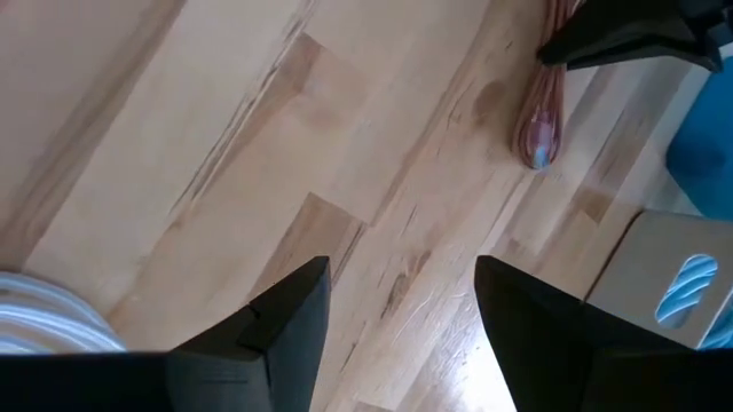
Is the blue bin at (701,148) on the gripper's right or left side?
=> Right.
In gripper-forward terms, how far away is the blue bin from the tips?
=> 19.0 centimeters.
